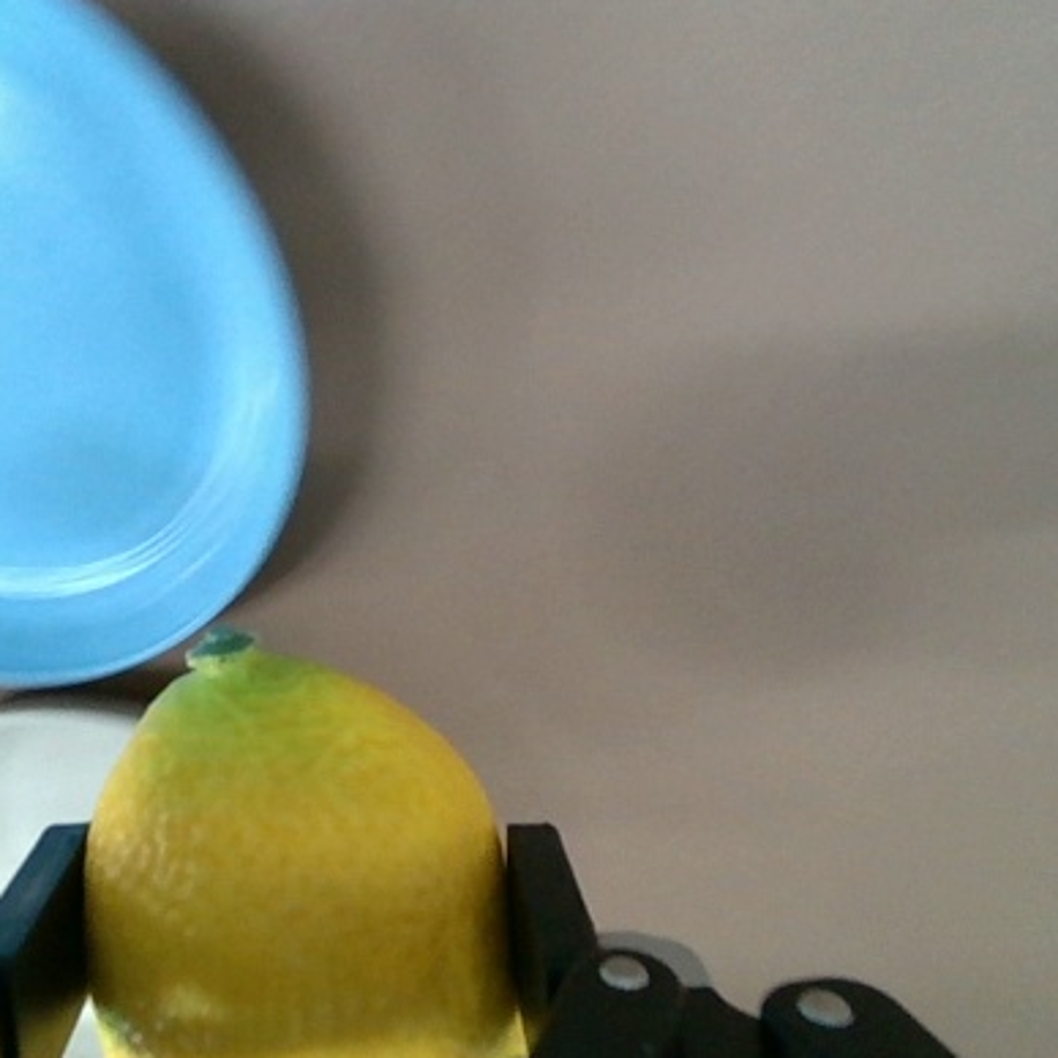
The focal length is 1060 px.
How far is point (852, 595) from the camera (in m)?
0.263
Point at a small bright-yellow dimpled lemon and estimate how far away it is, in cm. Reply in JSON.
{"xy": [295, 863], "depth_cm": 12.2}
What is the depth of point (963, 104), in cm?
20.5
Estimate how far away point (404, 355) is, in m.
0.252
